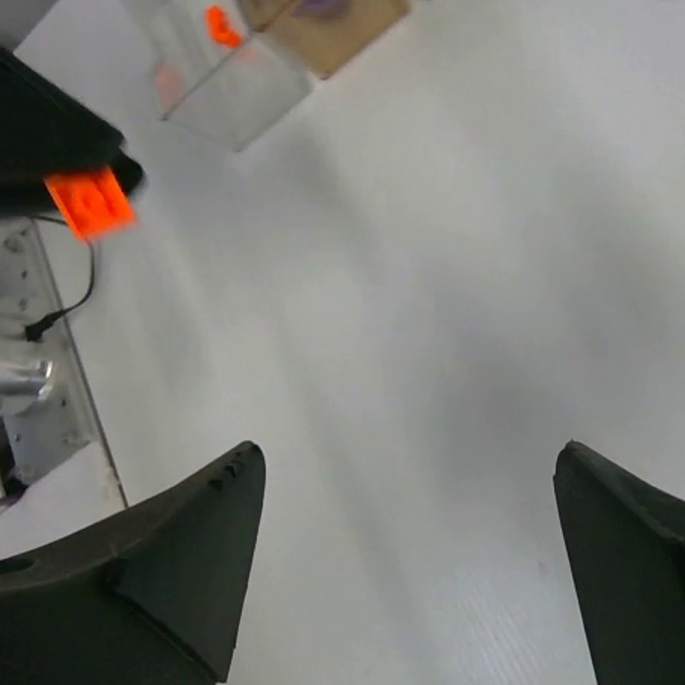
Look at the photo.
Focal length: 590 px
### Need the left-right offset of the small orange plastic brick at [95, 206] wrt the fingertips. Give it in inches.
3.3 in left

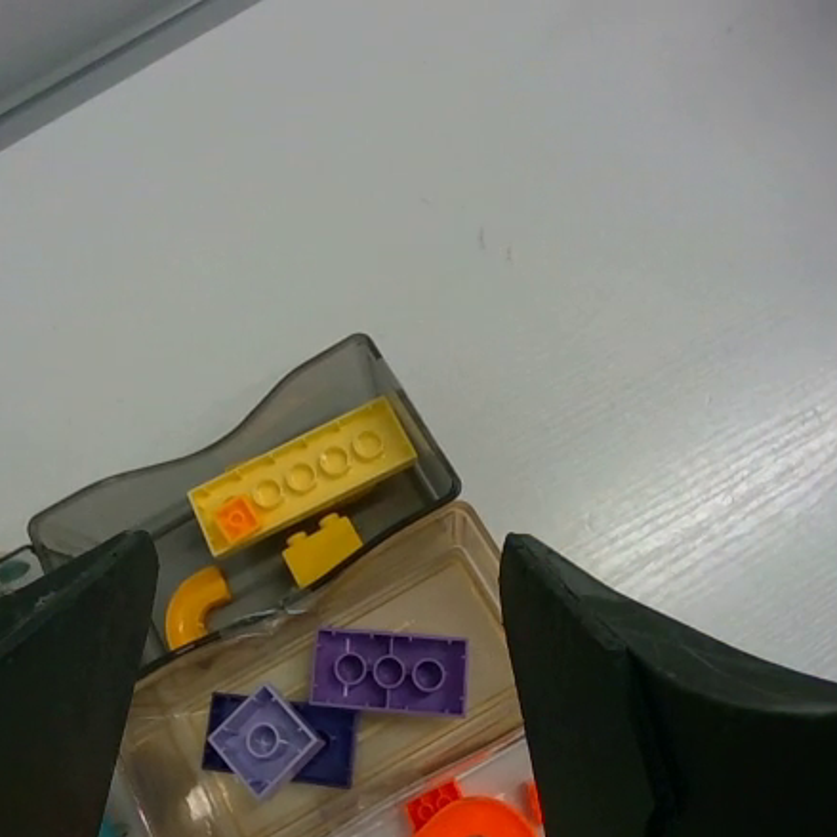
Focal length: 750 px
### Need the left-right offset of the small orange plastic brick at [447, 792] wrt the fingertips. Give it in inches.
1.7 in right

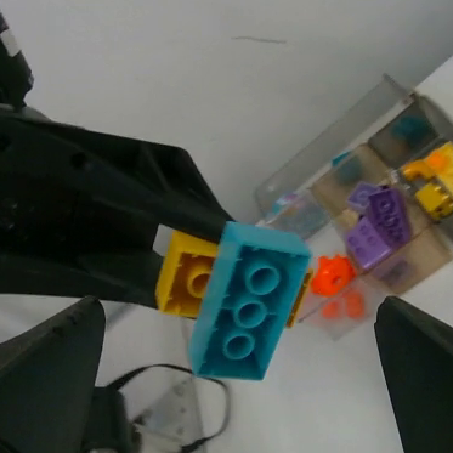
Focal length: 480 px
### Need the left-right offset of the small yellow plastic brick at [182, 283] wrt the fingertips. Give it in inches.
1.0 in left

